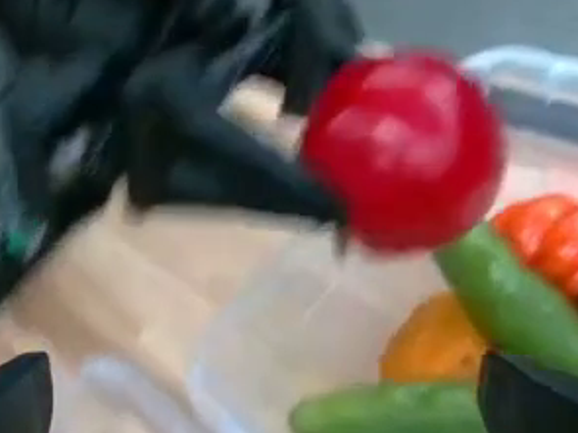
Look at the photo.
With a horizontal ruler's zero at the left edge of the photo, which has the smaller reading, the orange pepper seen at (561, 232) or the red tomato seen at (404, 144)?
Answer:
the red tomato
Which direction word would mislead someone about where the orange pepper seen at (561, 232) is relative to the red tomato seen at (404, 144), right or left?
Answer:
left
